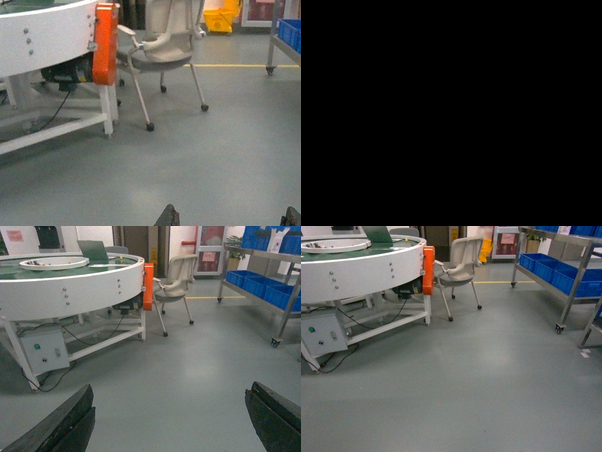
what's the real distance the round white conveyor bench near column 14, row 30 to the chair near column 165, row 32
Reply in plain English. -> Straight-line distance, the round white conveyor bench near column 14, row 30 to the chair near column 165, row 32: 0.90 meters.
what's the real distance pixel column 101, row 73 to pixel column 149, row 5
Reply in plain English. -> Straight-line distance, pixel column 101, row 73 to pixel column 149, row 5: 0.49 meters.
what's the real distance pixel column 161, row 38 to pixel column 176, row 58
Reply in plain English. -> Straight-line distance, pixel column 161, row 38 to pixel column 176, row 58: 0.20 meters.
